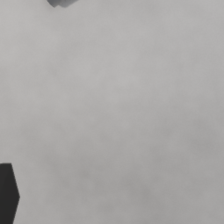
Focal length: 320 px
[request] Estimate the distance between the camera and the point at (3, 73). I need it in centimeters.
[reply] 25 cm
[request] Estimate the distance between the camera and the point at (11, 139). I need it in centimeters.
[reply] 26 cm
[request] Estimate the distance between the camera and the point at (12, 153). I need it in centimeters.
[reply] 27 cm
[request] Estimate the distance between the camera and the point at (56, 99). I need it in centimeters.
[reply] 24 cm
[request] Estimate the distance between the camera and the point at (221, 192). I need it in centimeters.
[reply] 24 cm
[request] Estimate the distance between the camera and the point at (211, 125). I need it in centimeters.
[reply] 23 cm
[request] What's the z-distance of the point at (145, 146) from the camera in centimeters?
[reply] 24 cm
